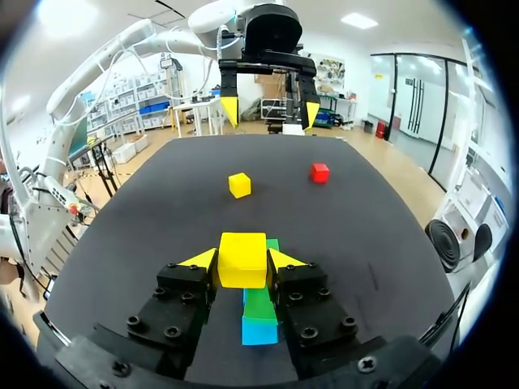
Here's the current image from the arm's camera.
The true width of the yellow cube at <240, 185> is 3.9 cm.
